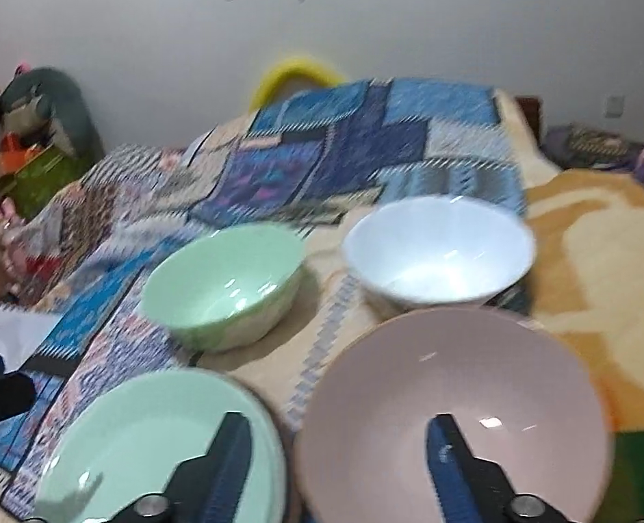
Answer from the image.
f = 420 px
Tell me the distance between the camera and pixel <638, 213>. Use cm. Round it. Tell me briefly.
That's 29 centimetres.
If I'm looking through this camera, how far away is pixel <559, 1> (cm)? Round it. Tell me briefly.
Roughly 116 centimetres.
Tell me the distance between pixel <638, 213> and pixel <559, 1>. Use cm. Round it. Tell me briefly.
approx 140 centimetres
Determine whether pixel <571, 144> is positioned at a distance of less than 200 centimetres from the camera.
yes
Check: pixel <597, 376> nearer than 13 centimetres to camera?
no
What is the depth value of pixel <499, 100> (cm)? Round it. Tell me briefly.
71 centimetres from the camera.
Of pixel <37, 394> and pixel <638, 59>, which lies nearer to the camera? Tell me briefly.
pixel <37, 394>
I want to know how far pixel <37, 394> is from pixel <597, 376>. Use cm. Round it. Tell me briefly.
Around 51 centimetres.
